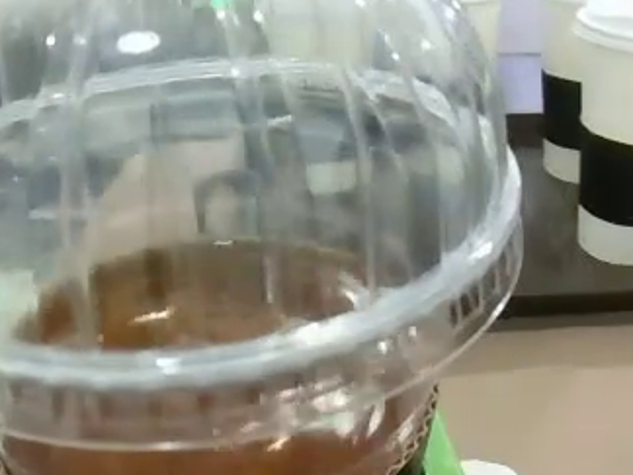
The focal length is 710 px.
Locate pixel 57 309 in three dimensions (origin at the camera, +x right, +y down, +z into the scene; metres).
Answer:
(-0.028, 0.008, 0.075)

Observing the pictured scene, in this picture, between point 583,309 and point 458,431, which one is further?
point 583,309

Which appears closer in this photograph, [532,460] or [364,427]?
[364,427]

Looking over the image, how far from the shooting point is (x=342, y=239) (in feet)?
0.258

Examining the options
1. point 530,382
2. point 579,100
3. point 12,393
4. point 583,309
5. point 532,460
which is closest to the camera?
point 12,393

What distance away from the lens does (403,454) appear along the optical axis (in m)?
0.097

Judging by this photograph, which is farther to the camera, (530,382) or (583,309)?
(583,309)

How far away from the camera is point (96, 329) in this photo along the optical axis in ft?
0.246

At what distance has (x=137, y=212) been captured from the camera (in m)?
0.075

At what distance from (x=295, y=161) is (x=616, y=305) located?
40.3 cm

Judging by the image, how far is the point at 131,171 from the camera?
0.075 m

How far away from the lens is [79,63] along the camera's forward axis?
74 millimetres

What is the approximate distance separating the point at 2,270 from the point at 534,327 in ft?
1.298

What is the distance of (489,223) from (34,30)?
0.059 metres

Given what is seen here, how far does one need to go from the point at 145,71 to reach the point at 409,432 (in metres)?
0.060

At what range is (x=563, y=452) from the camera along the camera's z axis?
0.338 m

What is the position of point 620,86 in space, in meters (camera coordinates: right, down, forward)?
(0.184, -0.087, 0.393)

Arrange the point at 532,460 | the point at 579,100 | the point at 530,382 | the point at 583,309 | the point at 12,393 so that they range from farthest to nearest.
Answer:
1. the point at 579,100
2. the point at 583,309
3. the point at 530,382
4. the point at 532,460
5. the point at 12,393

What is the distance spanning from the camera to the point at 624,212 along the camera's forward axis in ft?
1.441

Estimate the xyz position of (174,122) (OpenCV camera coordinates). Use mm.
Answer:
(-15, -13, 75)

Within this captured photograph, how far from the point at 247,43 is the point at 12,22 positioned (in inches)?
1.09

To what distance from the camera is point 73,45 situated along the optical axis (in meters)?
0.074
